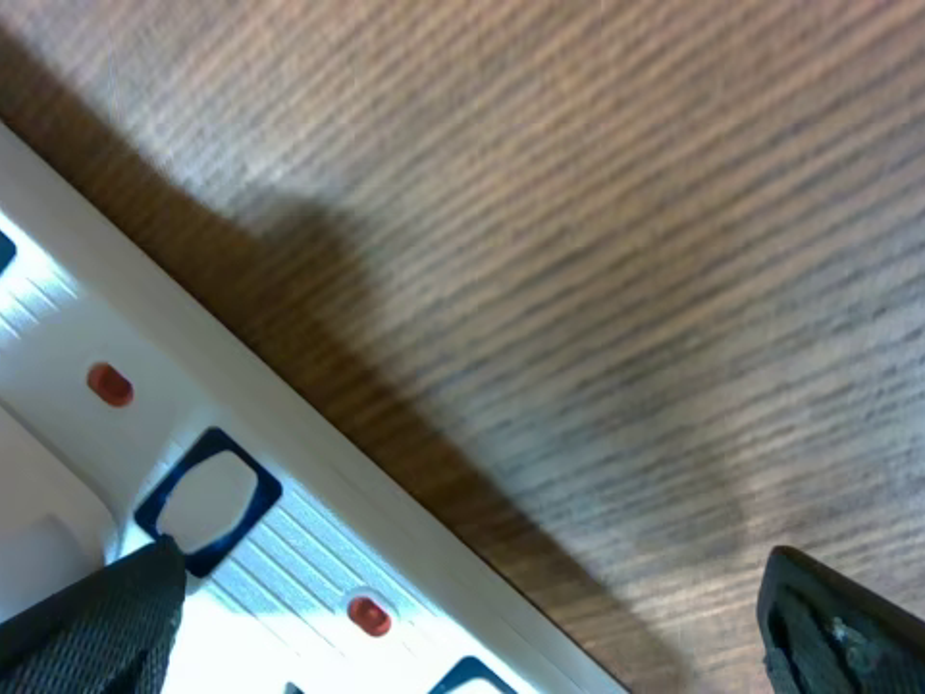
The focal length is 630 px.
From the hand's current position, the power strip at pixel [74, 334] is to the left.
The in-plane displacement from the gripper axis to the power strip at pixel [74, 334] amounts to 2.4 inches to the left and 1.3 inches up.
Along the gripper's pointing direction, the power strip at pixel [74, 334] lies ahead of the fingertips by 0.6 inches.
